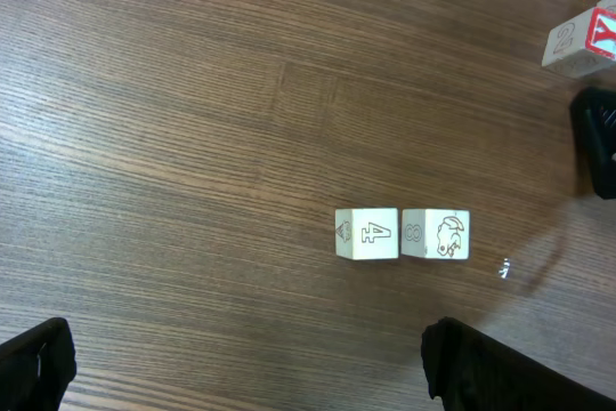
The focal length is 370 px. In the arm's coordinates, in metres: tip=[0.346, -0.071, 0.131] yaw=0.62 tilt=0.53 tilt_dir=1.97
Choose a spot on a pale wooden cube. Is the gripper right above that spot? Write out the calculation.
Pale wooden cube: at (582, 45)
Spot straight below the gripper: (224, 271)
Offset right in the picture ≈ 0.232 m
Offset up in the picture ≈ 0.150 m
Picture right, in the arm's axes = (cos(yaw), sin(yaw)) = (cos(0.62), sin(0.62)) = (0.814, 0.581)
Picture up, in the arm's axes = (-sin(yaw), cos(yaw)) = (-0.581, 0.814)
Move = offset right · picture right + offset up · picture up = 0.232 · (0.814, 0.581) + 0.150 · (-0.581, 0.814) = (0.102, 0.257) m
Goal = tip + move = (0.346, -0.071) + (0.102, 0.257) = (0.448, 0.186) m
Length of the move = √(0.102² + 0.257²) = 0.277 m
Lined up (within 0.02 m)? 0.277 ≥ 0.02, so no
